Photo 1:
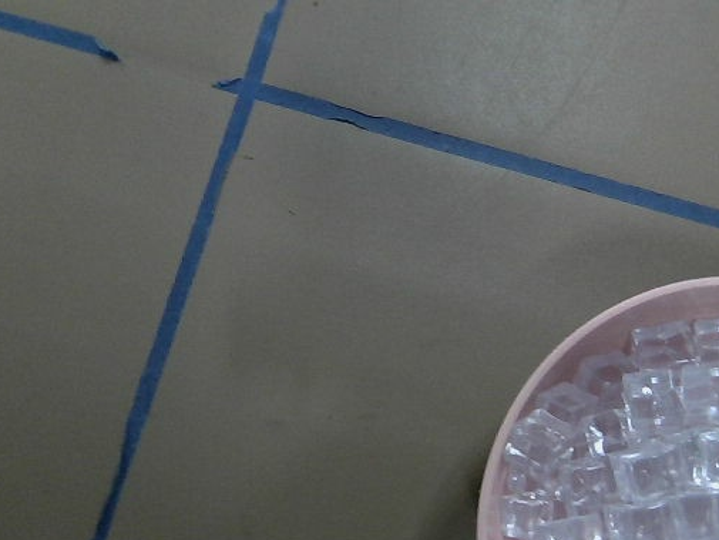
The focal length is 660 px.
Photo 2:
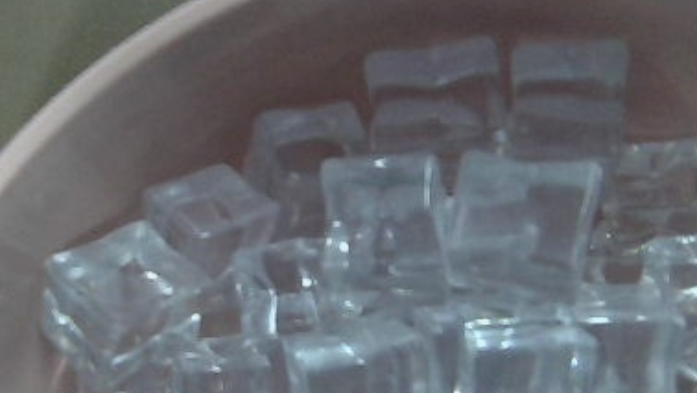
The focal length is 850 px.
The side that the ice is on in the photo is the left.
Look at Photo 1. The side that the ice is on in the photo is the right.
